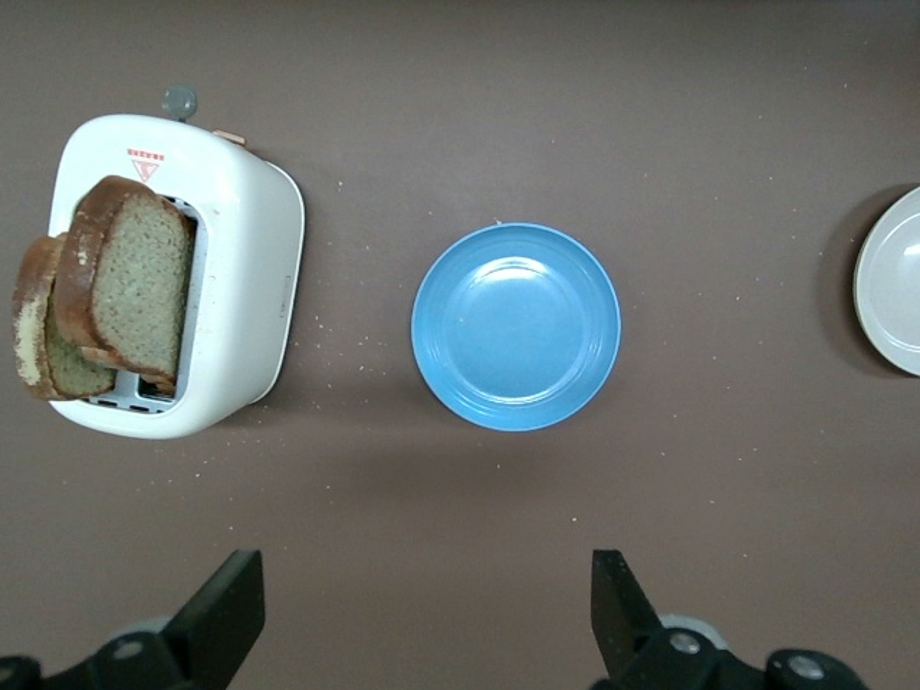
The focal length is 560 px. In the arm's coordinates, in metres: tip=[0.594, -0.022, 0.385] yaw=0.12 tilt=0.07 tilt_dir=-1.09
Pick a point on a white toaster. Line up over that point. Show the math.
White toaster: pixel (245, 204)
Spot straight below the gripper: (444, 353)
Error right in the image ≈ -0.132 m
Error up in the image ≈ 0.131 m
Image right, in the arm's axes = (cos(yaw), sin(yaw)) = (cos(0.12), sin(0.12)) = (0.993, 0.120)
Image up, in the arm's axes = (-sin(yaw), cos(yaw)) = (-0.120, 0.993)
Move = error right * image right + error up * image up = -0.132 * (0.993, 0.120) + 0.131 * (-0.120, 0.993) = (-0.147, 0.114) m
New position = tip + move = (0.594, -0.022) + (-0.147, 0.114) = (0.447, 0.092) m
Distance to move = sqrt((-0.147)^2 + 0.114^2) = 0.186 m
Lined up before the move (within 0.02 m)? 0.186 >= 0.02, so no
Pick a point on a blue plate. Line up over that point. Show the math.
Blue plate: pixel (515, 315)
Spot straight below the gripper: (444, 353)
Error right in the image ≈ 0.070 m
Error up in the image ≈ 0.036 m
Image right, in the arm's axes = (cos(yaw), sin(yaw)) = (cos(0.12), sin(0.12)) = (0.993, 0.120)
Image up, in the arm's axes = (-sin(yaw), cos(yaw)) = (-0.120, 0.993)
Move = error right * image right + error up * image up = 0.070 * (0.993, 0.120) + 0.036 * (-0.120, 0.993) = (0.065, 0.044) m
New position = tip + move = (0.594, -0.022) + (0.065, 0.044) = (0.659, 0.022) m
Distance to move = sqrt(0.065^2 + 0.044^2) = 0.078 m
Lined up before the move (within 0.02 m)? 0.078 >= 0.02, so no
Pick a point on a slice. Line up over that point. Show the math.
Slice: pixel (52, 367)
Spot straight below the gripper: (444, 353)
Error right in the image ≈ -0.225 m
Error up in the image ≈ 0.034 m (measured parallel to the ground, though from here the point appears below the landing spot)
Image right, in the arm's axes = (cos(yaw), sin(yaw)) = (cos(0.12), sin(0.12)) = (0.993, 0.120)
Image up, in the arm's axes = (-sin(yaw), cos(yaw)) = (-0.120, 0.993)
Move = error right * image right + error up * image up = -0.225 * (0.993, 0.120) + 0.034 * (-0.120, 0.993) = (-0.228, 0.007) m
New position = tip + move = (0.594, -0.022) + (-0.228, 0.007) = (0.366, -0.015) m
Distance to move = sqrt((-0.228)^2 + 0.007^2) = 0.228 m
Lined up before the move (within 0.02 m)? 0.228 >= 0.02, so no
